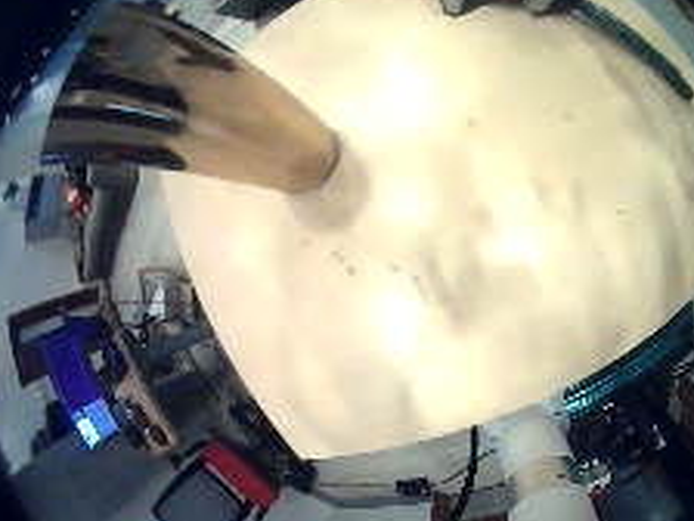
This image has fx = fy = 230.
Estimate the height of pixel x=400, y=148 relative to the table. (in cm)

0.0 cm.

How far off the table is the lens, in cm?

26.4 cm.

